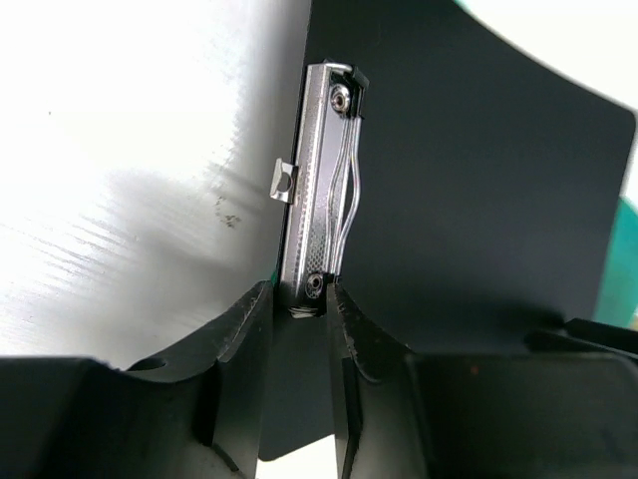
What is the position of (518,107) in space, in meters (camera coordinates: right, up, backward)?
(0.124, 0.085, -0.236)

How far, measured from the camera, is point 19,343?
163 mm

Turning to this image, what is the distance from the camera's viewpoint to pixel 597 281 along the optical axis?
30.7cm

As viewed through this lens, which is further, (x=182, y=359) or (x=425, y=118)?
(x=425, y=118)

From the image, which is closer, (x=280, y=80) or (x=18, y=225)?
(x=18, y=225)

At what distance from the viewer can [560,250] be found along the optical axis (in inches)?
10.87

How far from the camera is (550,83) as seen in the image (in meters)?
0.248

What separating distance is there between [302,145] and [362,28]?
0.074 metres

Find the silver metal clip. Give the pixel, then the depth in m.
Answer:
[319, 180], 0.146 m

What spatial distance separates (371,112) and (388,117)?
0.011 m

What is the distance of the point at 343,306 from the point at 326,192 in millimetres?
51

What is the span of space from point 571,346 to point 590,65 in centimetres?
18.9

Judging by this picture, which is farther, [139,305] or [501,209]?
[501,209]

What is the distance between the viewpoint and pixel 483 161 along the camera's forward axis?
22.7 cm

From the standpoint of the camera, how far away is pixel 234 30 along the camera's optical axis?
0.171m

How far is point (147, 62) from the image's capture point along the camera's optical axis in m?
0.160

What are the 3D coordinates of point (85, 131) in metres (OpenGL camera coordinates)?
(-0.094, 0.047, -0.157)

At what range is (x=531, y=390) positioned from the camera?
0.032m
